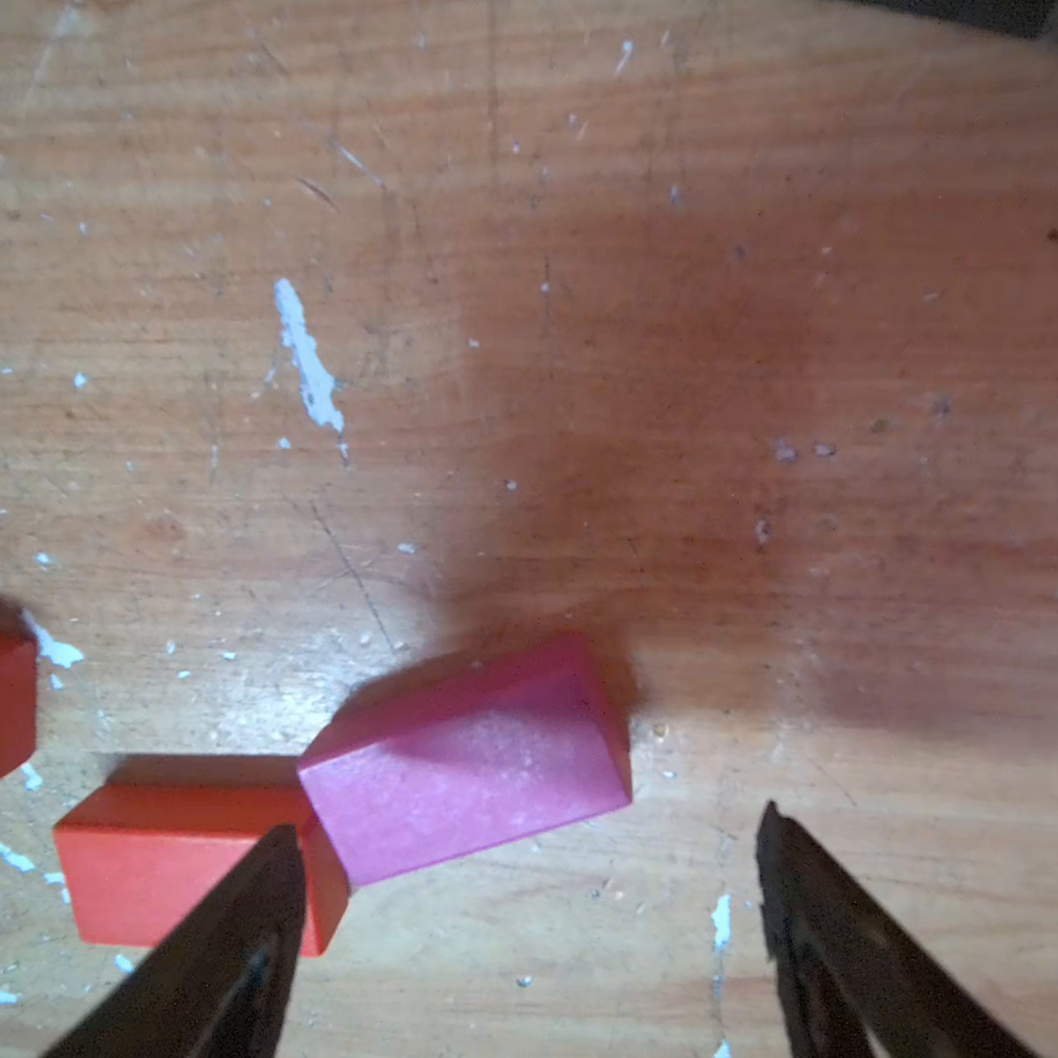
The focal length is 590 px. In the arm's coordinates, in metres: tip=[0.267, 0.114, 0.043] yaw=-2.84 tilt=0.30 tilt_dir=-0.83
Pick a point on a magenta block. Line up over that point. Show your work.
Magenta block: pixel (465, 765)
Going straight down, the gripper lands at: (548, 792)
Offset right in the picture: about -0.016 m
Offset up in the picture: about 0.004 m
Picture right, in the arm's axes = (cos(yaw), sin(yaw)) = (cos(-2.84), sin(-2.84)) = (-0.955, -0.297)
Picture up, in the arm's axes = (-sin(yaw), cos(yaw)) = (0.297, -0.955)
Move = offset right * picture right + offset up * picture up = -0.016 * (-0.955, -0.297) + 0.004 * (0.297, -0.955) = (0.016, 0.001) m
Goal = tip + move = (0.267, 0.114) + (0.016, 0.001) = (0.283, 0.115) m
Distance to move = sqrt(0.016^2 + 0.001^2) = 0.016 m
Lined up already (within 0.02 m)? 0.016 < 0.02, so yes
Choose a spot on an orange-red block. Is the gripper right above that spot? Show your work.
Orange-red block: pixel (147, 843)
Going straight down, the gripper lands at: (548, 792)
Offset right in the picture: about -0.086 m
Offset up in the picture: about -0.019 m
Picture right, in the arm's axes = (cos(yaw), sin(yaw)) = (cos(-2.84), sin(-2.84)) = (-0.955, -0.297)
Picture up, in the arm's axes = (-sin(yaw), cos(yaw)) = (0.297, -0.955)
Move = offset right * picture right + offset up * picture up = -0.086 * (-0.955, -0.297) + (-0.019) * (0.297, -0.955) = (0.076, 0.044) m
Goal = tip + move = (0.267, 0.114) + (0.076, 0.044) = (0.343, 0.158) m
Distance to move = sqrt(0.076^2 + 0.044^2) = 0.088 m
Lined up (within 0.02 m)? 0.088 >= 0.02, so no
